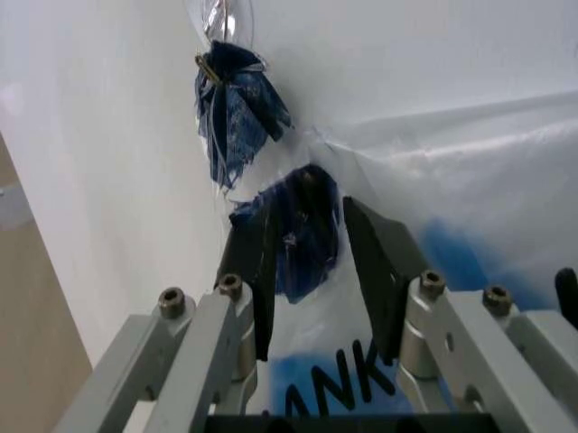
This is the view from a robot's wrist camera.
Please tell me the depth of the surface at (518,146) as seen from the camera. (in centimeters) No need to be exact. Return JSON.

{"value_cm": 9}

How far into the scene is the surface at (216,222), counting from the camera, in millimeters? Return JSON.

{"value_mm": 208}

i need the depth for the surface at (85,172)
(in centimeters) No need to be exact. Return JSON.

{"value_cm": 37}

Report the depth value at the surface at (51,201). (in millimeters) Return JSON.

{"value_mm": 544}

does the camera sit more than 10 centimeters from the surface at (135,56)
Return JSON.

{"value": true}

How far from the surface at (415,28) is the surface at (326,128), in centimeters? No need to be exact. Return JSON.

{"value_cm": 5}

